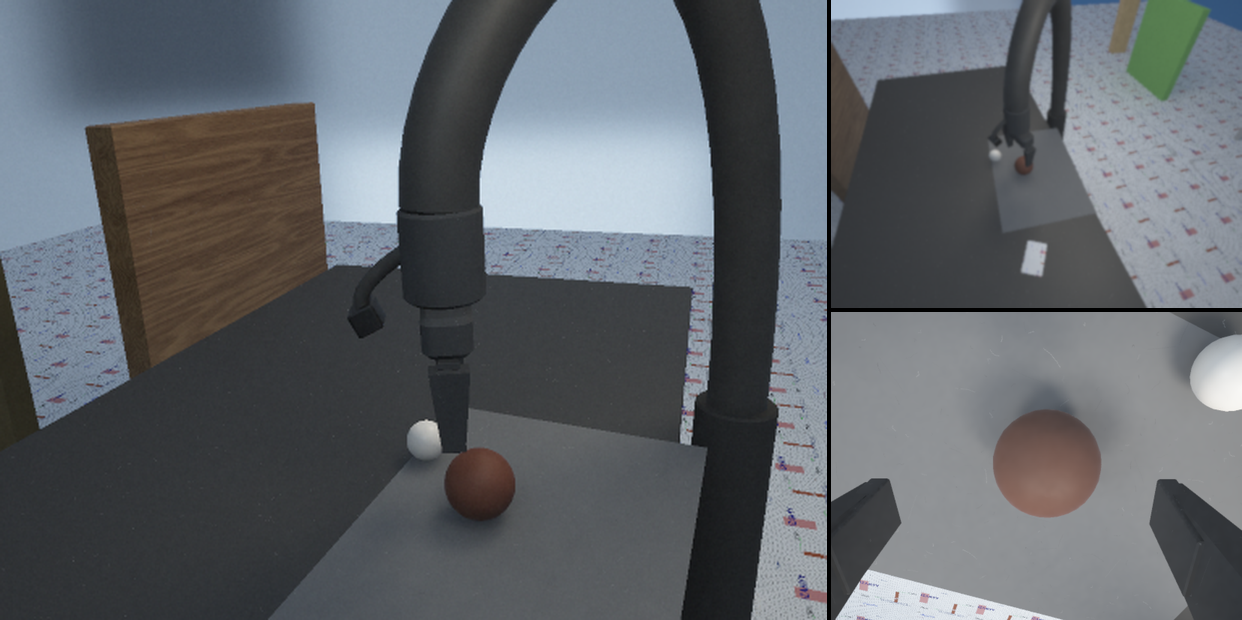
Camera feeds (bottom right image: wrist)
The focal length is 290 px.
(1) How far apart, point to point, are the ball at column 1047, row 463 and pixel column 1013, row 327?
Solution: 8.9 centimeters
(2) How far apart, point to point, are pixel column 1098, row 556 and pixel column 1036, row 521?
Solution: 7.0 centimeters
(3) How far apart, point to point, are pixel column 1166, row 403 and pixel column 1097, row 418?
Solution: 4.8 centimeters
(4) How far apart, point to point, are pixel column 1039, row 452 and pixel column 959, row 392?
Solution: 8.2 centimeters
